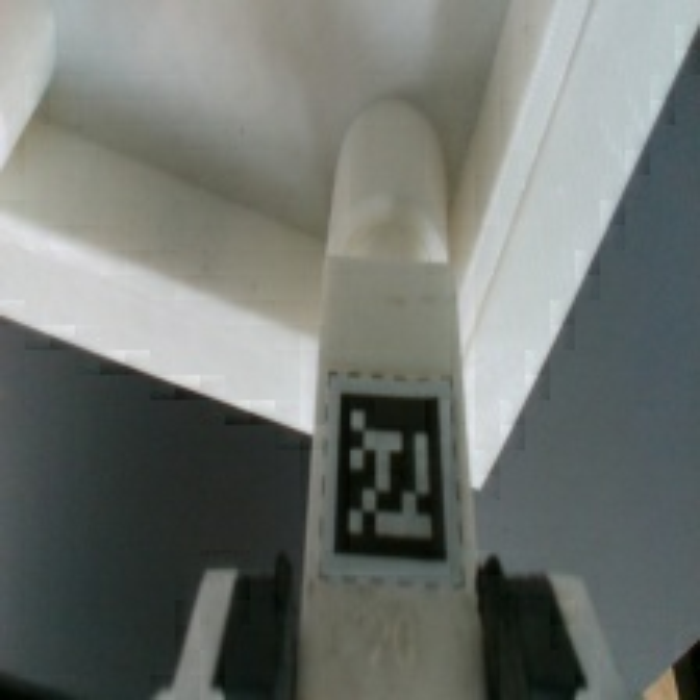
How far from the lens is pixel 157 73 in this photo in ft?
0.46

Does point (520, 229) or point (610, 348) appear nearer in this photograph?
point (520, 229)

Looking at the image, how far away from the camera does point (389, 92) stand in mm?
136

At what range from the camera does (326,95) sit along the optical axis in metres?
0.14

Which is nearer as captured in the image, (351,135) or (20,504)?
(351,135)

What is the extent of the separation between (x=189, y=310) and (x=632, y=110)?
116mm

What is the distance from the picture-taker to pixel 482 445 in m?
0.16

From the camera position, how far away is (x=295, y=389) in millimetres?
154

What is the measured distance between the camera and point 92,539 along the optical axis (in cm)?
26.3

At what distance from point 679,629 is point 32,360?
30.8cm

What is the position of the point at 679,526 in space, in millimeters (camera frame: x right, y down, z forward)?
(139, 44, 212)

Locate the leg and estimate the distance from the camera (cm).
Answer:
(392, 314), 8.8 cm

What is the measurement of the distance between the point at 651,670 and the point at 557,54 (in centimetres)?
24.2

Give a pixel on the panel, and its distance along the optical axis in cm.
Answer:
[126,282], 14.1 cm

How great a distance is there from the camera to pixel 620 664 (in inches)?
10.44

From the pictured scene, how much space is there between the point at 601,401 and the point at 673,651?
12.9 centimetres

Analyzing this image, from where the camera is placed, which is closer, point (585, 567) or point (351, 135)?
point (351, 135)

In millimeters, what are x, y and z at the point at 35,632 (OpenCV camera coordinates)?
(-209, 106, 323)

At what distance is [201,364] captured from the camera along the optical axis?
6.01 inches
